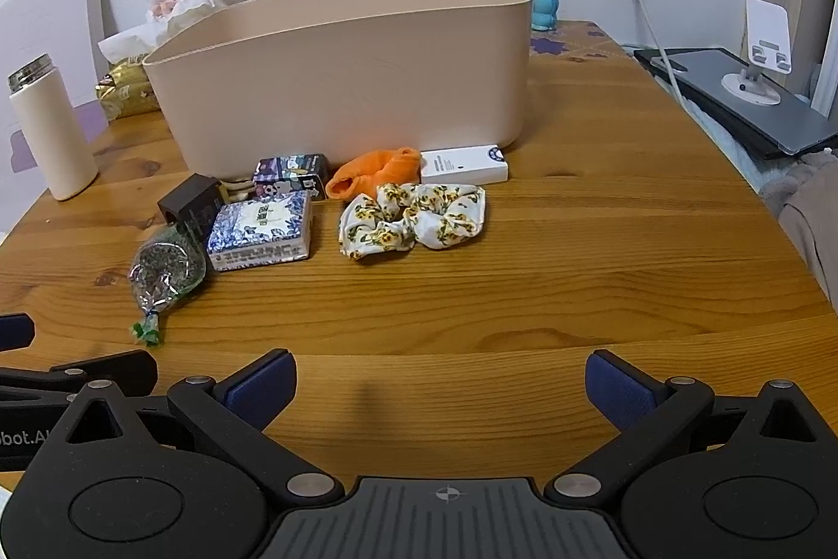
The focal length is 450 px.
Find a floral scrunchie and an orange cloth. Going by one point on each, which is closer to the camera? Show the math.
Floral scrunchie: at (414, 217), depth ≈ 25.3 cm
Orange cloth: at (378, 172), depth ≈ 29.2 cm
Comparison: 25.3 < 29.2
Closer: floral scrunchie
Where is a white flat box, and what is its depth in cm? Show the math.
Pixel: (465, 166)
Edges: (421, 170), (507, 163)
Size in the image = √((507 − 421)² + (170 − 163)²) = 86 px
Actual size ≈ 5.8 cm
Distance = focal length × actual size ÷ size in the image = 450 × 5.8 ÷ 86 = 30.3 cm
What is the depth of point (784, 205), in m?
0.400
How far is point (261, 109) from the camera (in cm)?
27.6
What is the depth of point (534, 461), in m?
0.166
